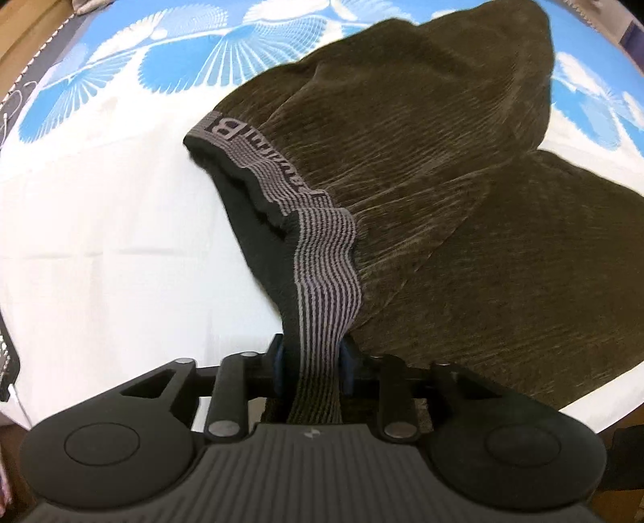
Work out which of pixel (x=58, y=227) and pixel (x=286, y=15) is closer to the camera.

pixel (x=58, y=227)

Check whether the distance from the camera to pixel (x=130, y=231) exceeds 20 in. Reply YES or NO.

NO

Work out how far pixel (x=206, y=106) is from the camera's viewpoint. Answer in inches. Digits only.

11.9

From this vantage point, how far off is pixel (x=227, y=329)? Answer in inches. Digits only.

9.1

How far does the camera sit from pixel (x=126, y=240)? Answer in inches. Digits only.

9.8

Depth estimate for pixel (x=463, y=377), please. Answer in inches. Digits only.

3.3

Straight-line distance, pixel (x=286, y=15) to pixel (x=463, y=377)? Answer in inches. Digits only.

22.3

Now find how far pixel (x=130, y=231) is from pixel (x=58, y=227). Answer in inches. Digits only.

4.5

